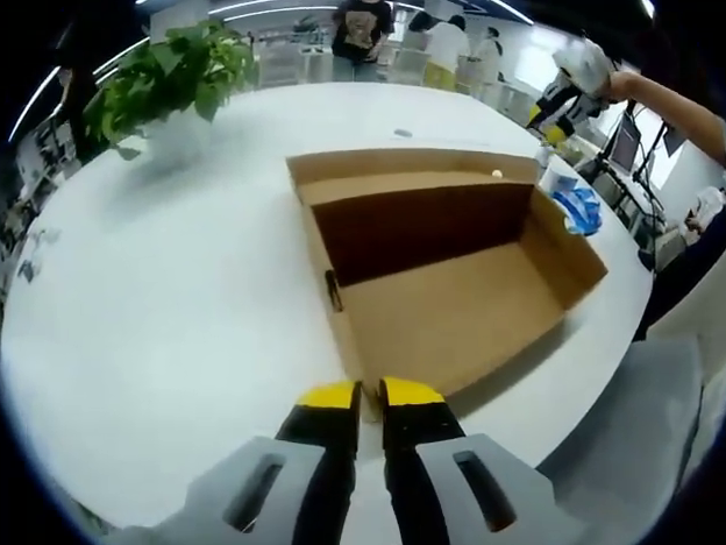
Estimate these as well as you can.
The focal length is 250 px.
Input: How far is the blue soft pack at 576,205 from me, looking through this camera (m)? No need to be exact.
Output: 0.34 metres.
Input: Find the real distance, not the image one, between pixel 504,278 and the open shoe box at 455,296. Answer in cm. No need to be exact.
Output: 8 centimetres.
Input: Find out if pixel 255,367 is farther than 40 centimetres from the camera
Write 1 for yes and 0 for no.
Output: 0
